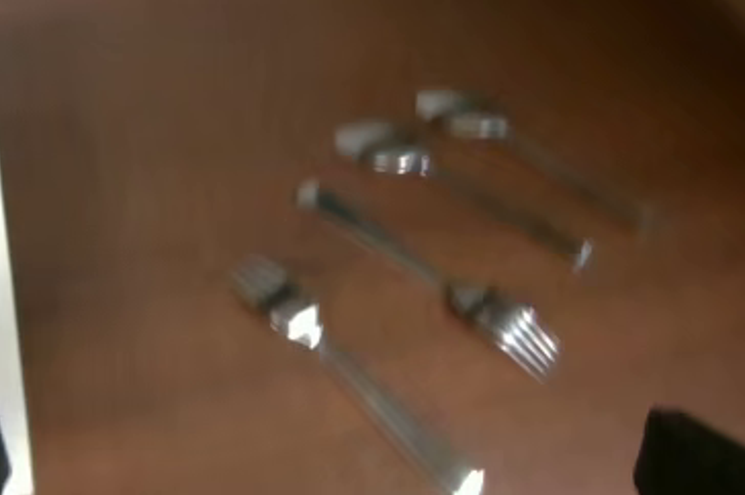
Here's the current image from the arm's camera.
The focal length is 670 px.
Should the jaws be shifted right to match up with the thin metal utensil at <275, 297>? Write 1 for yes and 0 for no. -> 0
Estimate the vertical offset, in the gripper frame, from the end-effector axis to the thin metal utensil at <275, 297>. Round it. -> down by 6 inches
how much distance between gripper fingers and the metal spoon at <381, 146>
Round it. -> 15 inches
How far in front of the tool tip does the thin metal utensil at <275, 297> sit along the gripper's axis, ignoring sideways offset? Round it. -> 11 inches
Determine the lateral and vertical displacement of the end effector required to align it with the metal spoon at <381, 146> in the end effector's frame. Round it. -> right by 2 inches / down by 4 inches
